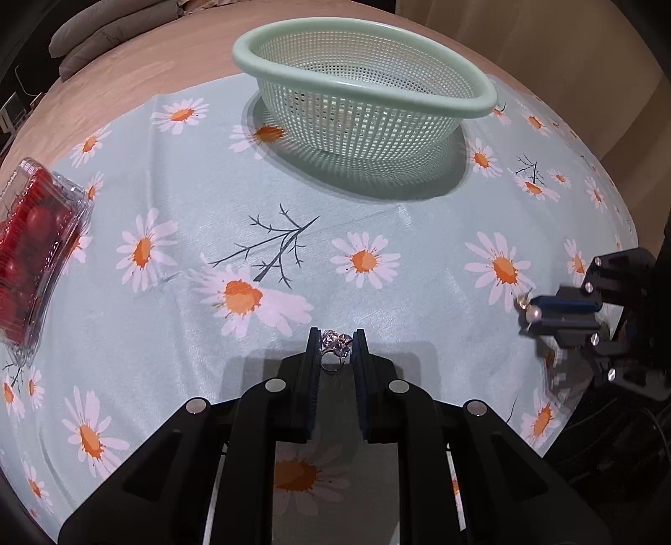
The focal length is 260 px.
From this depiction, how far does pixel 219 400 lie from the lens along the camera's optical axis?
0.351 ft

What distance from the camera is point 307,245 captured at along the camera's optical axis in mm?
150

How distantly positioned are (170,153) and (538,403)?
0.346 meters

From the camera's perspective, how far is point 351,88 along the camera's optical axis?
0.098m

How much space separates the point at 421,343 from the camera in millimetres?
134

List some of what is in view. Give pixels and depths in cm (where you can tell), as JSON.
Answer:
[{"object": "ring", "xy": [335, 340]}, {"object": "daisy-print cloth", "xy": [167, 335], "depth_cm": 11.6}]

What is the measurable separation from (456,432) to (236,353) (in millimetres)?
104

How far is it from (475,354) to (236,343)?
137mm

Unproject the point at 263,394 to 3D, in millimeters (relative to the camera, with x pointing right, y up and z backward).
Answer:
(-23, -39, -74)

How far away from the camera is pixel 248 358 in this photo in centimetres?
11.9

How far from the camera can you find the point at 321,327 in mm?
131

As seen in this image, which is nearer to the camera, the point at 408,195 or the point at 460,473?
the point at 460,473

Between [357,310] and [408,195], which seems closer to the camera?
[357,310]

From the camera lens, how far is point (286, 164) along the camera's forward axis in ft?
0.558

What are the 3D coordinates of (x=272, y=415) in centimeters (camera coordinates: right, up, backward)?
(-1.9, -4.3, -6.9)

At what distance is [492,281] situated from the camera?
0.153 metres

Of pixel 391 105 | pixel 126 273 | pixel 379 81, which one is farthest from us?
pixel 379 81

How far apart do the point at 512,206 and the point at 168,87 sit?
0.397 meters
